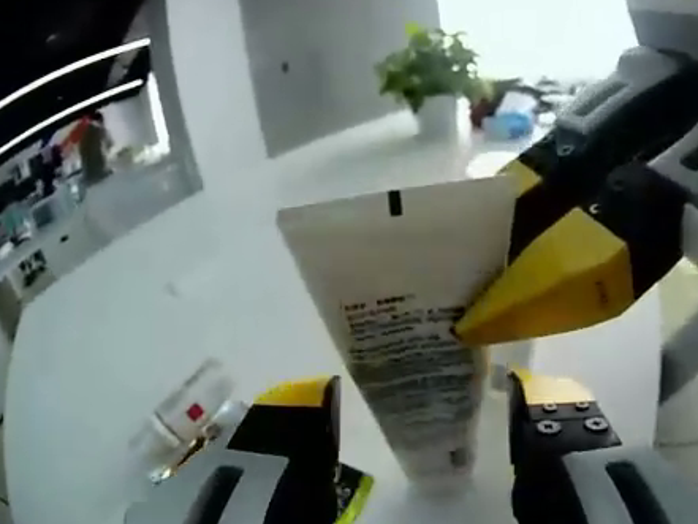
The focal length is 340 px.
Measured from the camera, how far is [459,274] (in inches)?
3.29

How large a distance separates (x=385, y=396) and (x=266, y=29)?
3.55 meters

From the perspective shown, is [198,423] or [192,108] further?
[192,108]

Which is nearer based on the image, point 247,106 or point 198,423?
point 198,423

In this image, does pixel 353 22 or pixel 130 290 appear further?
pixel 353 22

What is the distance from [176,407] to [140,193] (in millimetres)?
1002

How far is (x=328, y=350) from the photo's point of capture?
304 mm

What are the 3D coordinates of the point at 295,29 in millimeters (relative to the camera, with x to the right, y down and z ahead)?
(-594, -2074, 2511)

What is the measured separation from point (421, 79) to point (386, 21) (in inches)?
69.04

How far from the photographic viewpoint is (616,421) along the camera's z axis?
0.16 m

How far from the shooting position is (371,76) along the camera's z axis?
7.885ft

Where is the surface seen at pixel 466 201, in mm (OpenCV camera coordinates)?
(27, -14, 75)

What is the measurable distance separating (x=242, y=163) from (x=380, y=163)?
7.468ft

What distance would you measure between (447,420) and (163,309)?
44.4cm

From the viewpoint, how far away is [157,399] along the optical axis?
0.29 m

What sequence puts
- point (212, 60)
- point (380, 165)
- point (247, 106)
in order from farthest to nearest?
1. point (247, 106)
2. point (212, 60)
3. point (380, 165)

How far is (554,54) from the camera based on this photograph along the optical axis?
59.66 inches

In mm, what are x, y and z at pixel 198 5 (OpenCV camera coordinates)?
(-1312, -1916, 1872)

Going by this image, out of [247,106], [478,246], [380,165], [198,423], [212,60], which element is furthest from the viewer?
[247,106]

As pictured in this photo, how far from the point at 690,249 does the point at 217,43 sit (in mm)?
2960

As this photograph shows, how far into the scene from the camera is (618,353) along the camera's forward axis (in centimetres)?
19.9

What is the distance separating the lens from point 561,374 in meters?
0.21

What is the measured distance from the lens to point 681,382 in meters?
0.15
